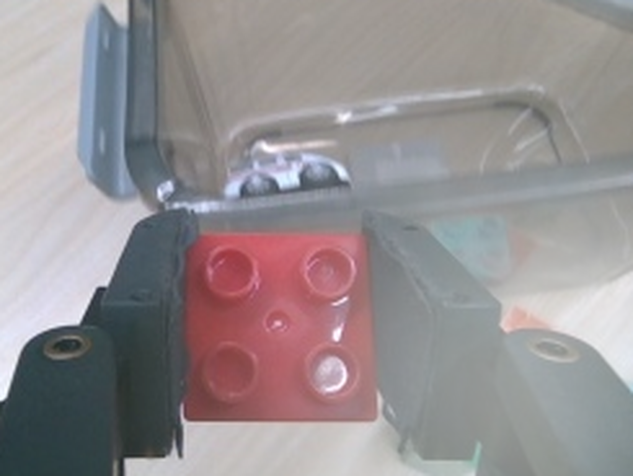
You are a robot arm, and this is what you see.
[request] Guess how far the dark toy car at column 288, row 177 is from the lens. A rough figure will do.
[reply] 26 cm
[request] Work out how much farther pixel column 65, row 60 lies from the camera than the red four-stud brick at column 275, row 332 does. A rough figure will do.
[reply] 26 cm
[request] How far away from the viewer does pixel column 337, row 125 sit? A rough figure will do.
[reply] 33 cm
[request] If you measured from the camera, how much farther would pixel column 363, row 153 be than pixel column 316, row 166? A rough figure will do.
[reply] 6 cm
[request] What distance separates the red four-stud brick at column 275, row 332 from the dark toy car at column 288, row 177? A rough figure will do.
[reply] 17 cm
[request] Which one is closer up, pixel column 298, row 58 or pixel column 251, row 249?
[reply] Pixel column 251, row 249
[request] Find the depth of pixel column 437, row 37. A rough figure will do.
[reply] 37 cm
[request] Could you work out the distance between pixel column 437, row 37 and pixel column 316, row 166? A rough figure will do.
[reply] 16 cm
